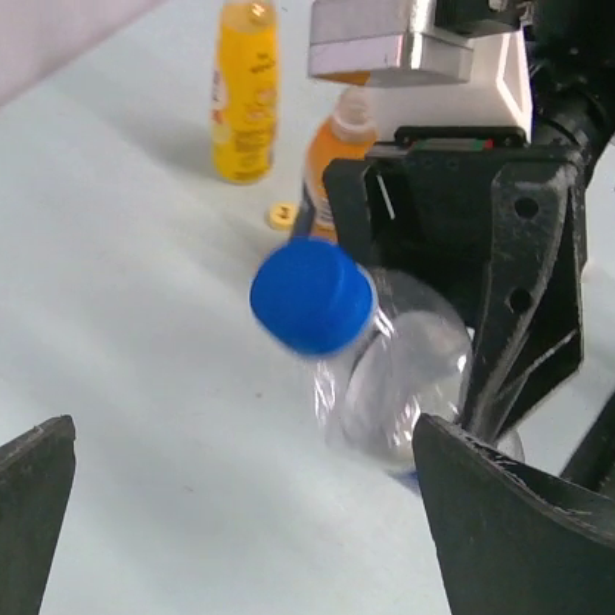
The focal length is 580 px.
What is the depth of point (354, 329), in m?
0.153
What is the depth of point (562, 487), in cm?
9.4
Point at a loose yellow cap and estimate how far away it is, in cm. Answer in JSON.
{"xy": [279, 217], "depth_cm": 60.2}
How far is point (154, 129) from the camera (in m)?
0.656
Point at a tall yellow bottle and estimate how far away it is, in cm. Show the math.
Pixel: (247, 89)
Edge pixels: (213, 92), (279, 92)
Apparent span = 279 - 213 = 66 px
Physical span ≈ 6.2 cm
Distance = focal length · physical span / apparent span = 580 · 6.2 / 66 = 54.5 cm
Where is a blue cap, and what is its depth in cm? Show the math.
Pixel: (313, 295)
Edge pixels: (269, 255), (356, 341)
Apparent span = √((356 - 269)² + (341 - 255)²) = 122 px
Physical span ≈ 3.4 cm
Distance = focal length · physical span / apparent span = 580 · 3.4 / 122 = 16.2 cm
